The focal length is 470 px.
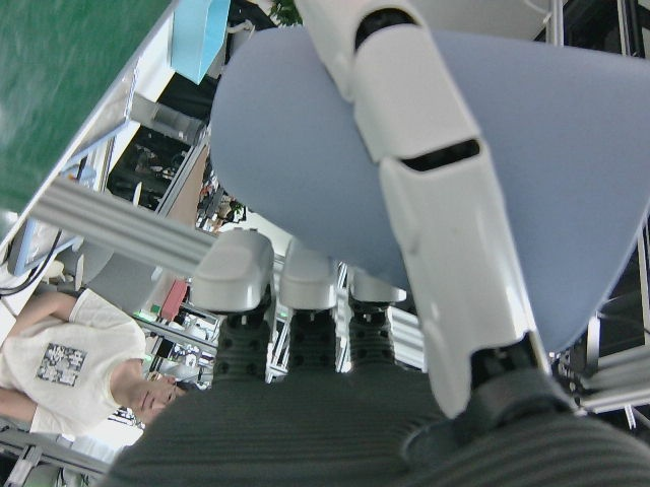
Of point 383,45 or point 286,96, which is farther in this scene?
point 286,96

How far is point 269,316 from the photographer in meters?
0.161

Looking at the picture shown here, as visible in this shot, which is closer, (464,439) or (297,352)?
(464,439)

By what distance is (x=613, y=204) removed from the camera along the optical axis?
8.1 cm

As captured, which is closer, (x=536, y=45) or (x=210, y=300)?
(x=536, y=45)

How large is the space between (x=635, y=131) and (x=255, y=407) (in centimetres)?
8.3

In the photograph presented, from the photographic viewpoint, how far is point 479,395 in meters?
0.068

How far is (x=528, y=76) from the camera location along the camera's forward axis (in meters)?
0.088

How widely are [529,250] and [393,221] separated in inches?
1.05

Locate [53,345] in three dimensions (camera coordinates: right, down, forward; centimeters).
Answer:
(-84.7, 30.6, 145.7)

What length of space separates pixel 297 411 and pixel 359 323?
102mm

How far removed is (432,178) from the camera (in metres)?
0.074

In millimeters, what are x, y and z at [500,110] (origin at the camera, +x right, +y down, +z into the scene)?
(32, -25, 87)

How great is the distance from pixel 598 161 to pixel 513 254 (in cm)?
2.6

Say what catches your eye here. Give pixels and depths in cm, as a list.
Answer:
- cup (306, 151): 10.5 cm

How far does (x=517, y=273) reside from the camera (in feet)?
0.236

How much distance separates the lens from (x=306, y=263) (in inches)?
6.47

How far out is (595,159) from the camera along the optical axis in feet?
0.268
